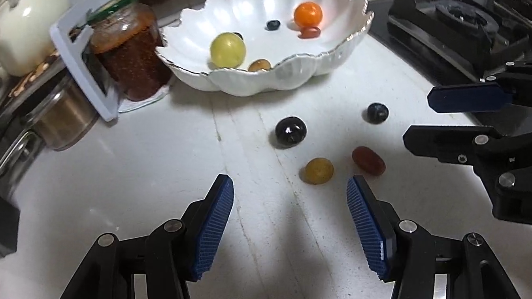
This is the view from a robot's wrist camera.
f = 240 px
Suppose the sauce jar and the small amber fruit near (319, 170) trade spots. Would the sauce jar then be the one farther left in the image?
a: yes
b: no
b
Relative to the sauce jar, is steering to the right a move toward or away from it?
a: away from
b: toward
a
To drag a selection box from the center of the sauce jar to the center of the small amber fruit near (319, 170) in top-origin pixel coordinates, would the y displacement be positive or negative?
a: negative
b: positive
b
